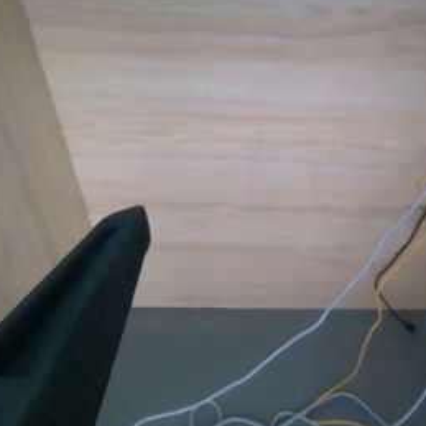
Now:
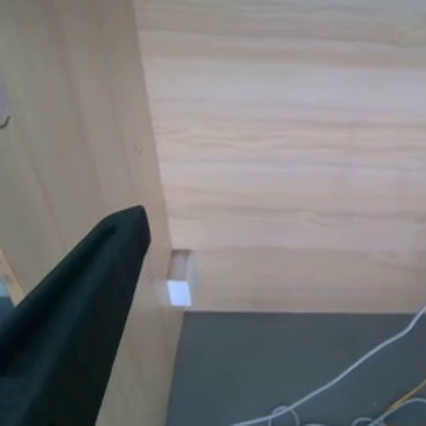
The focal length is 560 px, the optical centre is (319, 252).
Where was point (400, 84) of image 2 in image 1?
[298, 77]
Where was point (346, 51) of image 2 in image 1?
[239, 44]
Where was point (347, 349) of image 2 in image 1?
[277, 344]
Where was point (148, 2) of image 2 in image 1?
out of view
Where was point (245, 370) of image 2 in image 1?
[173, 364]
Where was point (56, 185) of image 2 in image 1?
out of view
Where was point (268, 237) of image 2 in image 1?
[190, 231]
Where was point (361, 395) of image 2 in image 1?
[286, 389]
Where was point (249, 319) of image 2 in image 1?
[181, 314]
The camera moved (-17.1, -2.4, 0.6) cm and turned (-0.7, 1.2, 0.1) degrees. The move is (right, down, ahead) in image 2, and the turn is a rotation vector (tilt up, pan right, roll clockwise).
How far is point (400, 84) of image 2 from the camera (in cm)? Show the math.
Same point in image 1: (298, 77)
Lens distortion: small
Without the rotation = (298, 77) rotated by (0.7, -1.2, -0.1) degrees = (286, 69)
Disparity in x = 286 − 400 = -114 px
Pixels from centre = 286 − 319 = -33 px
Depth = (focal length × move right − pixels from centre × move ahead) ÷ disparity = (560 × (-17.1) − (-33) × 0.6) ÷ (-114) = (-9576 − (-19.8)) ÷ (-114) = -9556.2 ÷ (-114) = 83.8 cm
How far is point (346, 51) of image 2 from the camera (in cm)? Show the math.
Same point in image 1: (239, 44)
Lens distortion: small
Without the rotation = (239, 44) rotated by (0.7, -1.2, -0.1) degrees = (226, 36)
Disparity in x = 226 − 346 = -120 px
Pixels from centre = 226 − 319 = -93 px
Depth = (focal length × move right − pixels from centre × move ahead) ÷ disparity = (560 × (-17.1) − (-93) × 0.6) ÷ (-120) = (-9576 − (-55.8)) ÷ (-120) = -9520.2 ÷ (-120) = 79.3 cm
